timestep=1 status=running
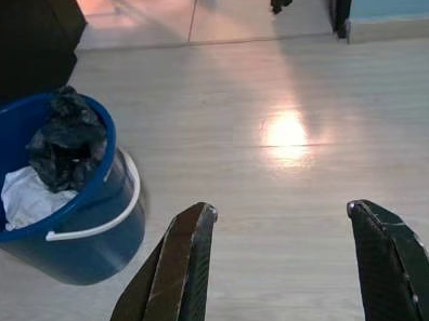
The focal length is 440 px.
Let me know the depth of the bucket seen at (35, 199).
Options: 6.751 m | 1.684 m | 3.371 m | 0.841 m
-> 0.841 m
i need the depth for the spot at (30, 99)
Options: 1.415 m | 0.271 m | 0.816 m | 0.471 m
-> 0.816 m
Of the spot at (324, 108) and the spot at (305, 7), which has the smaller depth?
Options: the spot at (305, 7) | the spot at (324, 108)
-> the spot at (324, 108)
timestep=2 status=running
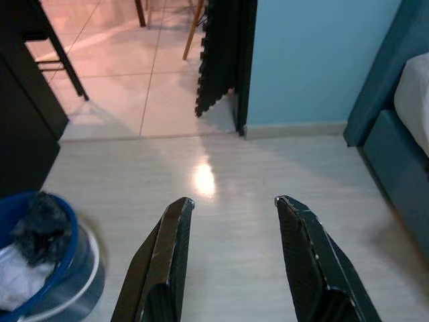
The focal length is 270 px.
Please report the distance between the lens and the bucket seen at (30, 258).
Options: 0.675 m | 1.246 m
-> 0.675 m
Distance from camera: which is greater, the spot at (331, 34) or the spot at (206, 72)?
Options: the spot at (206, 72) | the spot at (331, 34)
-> the spot at (206, 72)
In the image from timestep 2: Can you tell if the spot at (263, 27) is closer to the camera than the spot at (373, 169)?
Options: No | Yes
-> Yes
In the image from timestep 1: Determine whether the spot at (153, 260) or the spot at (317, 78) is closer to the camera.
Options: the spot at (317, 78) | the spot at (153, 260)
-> the spot at (153, 260)
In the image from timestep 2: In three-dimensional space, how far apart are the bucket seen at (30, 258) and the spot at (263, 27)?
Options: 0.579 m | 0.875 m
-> 0.875 m
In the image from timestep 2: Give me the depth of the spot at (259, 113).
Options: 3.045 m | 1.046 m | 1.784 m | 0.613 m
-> 1.046 m
